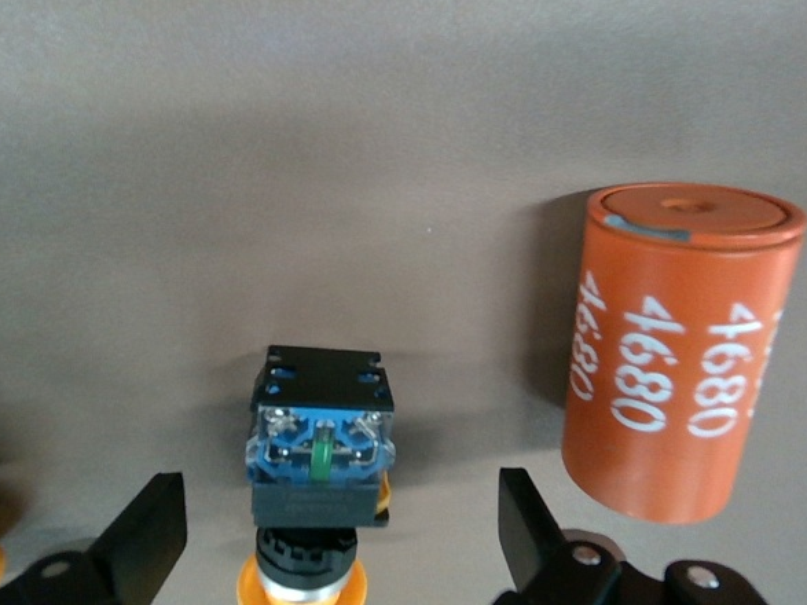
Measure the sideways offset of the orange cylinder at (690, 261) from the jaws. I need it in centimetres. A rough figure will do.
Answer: 8 cm right, more or less.
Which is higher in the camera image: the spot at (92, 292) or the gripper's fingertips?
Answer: The spot at (92, 292) is higher in the camera image.
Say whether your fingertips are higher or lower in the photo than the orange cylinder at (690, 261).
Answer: In the photo, the fingertips appear lower than the orange cylinder at (690, 261).
